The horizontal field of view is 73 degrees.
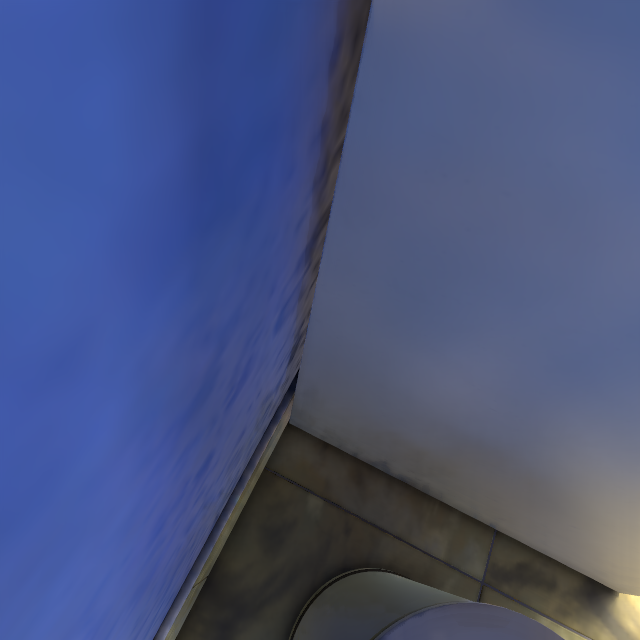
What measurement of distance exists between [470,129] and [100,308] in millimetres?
149

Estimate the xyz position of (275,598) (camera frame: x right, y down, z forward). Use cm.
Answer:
(-6.4, 40.0, 62.1)

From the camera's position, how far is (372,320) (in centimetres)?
32.6

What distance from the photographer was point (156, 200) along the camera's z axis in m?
0.11

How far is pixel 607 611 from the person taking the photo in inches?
26.00

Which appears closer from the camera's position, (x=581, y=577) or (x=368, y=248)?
(x=368, y=248)

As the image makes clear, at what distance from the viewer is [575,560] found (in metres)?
0.63

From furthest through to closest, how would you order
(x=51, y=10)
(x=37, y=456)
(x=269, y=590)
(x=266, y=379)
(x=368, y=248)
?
1. (x=269, y=590)
2. (x=266, y=379)
3. (x=368, y=248)
4. (x=37, y=456)
5. (x=51, y=10)

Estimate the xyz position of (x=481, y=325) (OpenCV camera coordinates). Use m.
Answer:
(0.101, 0.003, 0.271)

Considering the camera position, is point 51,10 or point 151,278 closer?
point 51,10

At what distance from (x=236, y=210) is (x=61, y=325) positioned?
7.8cm

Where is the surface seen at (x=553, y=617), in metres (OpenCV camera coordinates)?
(0.351, 0.447, 0.649)

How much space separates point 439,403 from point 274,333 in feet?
0.56

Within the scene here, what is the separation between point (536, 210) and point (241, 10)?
5.59 inches

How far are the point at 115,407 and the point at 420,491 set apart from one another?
26.16 inches

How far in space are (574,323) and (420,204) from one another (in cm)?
10.7

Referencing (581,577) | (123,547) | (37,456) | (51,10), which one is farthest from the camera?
(581,577)

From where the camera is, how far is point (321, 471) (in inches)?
27.73

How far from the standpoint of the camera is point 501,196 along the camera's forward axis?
0.620 ft

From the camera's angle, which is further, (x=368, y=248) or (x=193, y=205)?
(x=368, y=248)

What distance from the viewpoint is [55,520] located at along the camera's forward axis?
0.438 feet

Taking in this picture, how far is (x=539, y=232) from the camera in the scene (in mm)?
195

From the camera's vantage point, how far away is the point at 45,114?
0.225ft
